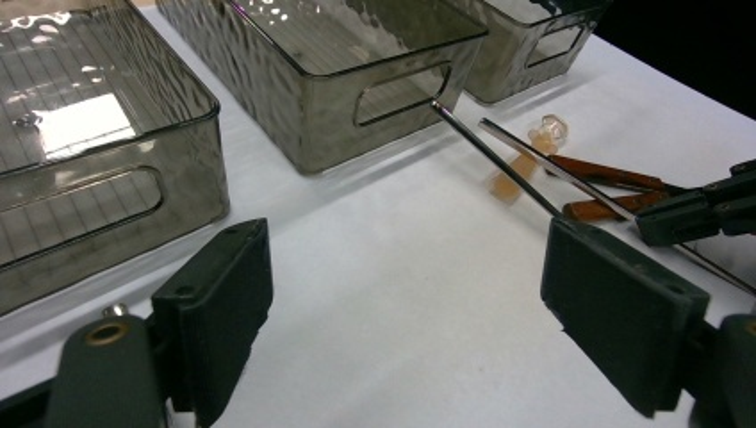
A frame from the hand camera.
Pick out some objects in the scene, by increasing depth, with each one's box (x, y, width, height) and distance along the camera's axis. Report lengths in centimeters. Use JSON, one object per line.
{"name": "gray transparent plastic bin", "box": [0, 0, 228, 314], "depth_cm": 15.0}
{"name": "small metal screw", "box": [102, 303, 26, 14], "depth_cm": 18.3}
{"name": "gray transparent plastic bin", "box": [157, 0, 330, 175], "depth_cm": 20.6}
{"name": "gray transparent plastic bin", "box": [451, 0, 161, 103], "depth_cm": 31.3}

